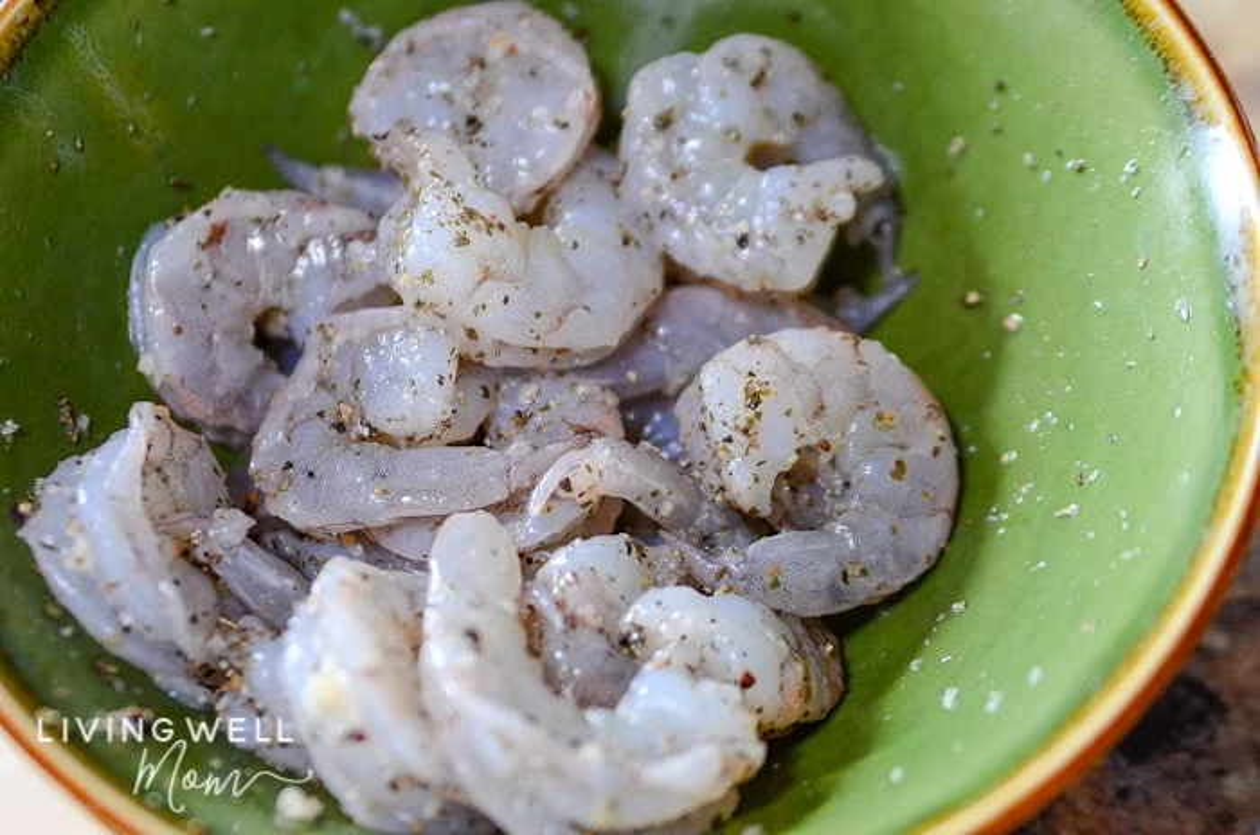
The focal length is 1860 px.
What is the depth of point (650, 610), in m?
0.261
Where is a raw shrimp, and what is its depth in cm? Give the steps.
Position in the image: (794, 474)
Edges: (546, 474), (956, 474)
Size in pixels = 956 - 546 = 410 px
True size ≈ 6.3 cm
Distance from the camera = focal length · true size / size in pixels = 1860 · 6.3 / 410 = 28.6 cm
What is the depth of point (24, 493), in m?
0.275
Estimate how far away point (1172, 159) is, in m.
0.271
